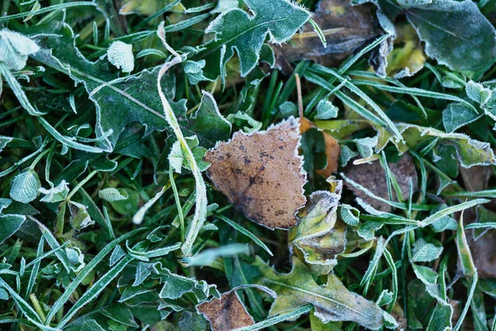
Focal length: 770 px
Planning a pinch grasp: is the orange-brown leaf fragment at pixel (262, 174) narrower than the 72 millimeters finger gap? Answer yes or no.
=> Yes.
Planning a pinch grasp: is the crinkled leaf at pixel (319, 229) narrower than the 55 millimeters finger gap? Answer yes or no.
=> Yes.
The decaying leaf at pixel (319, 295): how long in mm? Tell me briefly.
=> Estimated 59 millimeters.
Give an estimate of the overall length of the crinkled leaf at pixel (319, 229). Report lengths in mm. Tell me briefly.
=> I'd say 38 millimeters.
